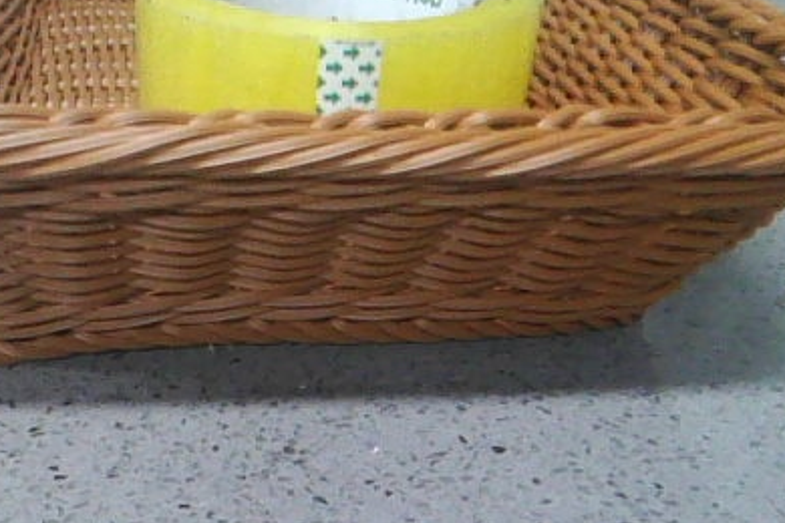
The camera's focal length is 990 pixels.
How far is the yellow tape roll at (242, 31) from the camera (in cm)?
25.6
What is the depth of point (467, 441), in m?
0.217
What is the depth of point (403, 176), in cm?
18.3
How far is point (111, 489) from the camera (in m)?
0.201
